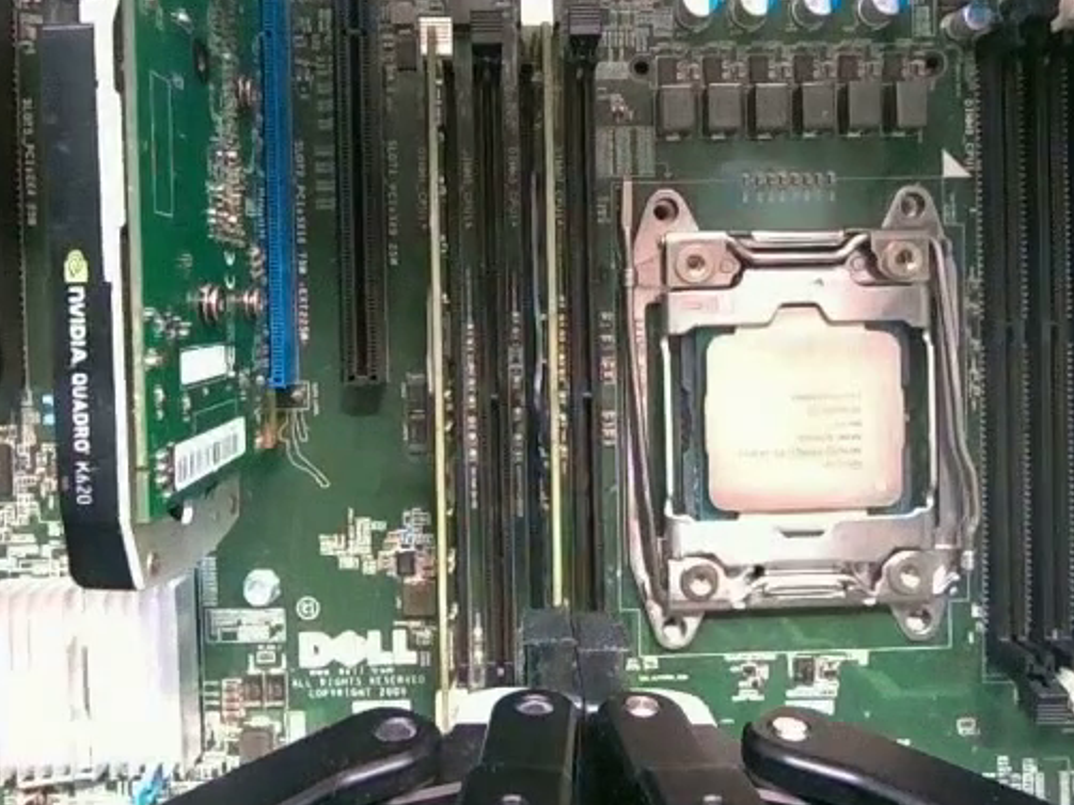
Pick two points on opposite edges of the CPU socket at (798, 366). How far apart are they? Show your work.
Physical size ≈ 8.3 cm
Endpoints: (796, 231), (802, 607)
Apparent size = √((802 - 796)² + (607 - 231)²) = 376 px
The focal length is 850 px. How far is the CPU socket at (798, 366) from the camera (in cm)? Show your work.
Distance from the camera = focal length · physical size / apparent size = 850 · 8.3 / 376 = 18.8 cm
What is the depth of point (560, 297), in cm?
18.9
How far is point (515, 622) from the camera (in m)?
0.188
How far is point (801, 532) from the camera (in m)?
0.186
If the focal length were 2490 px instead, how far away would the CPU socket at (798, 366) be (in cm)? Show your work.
Distance from the camera = focal length · physical size / apparent size = 2490 · 8.3 / 376 = 55.0 cm
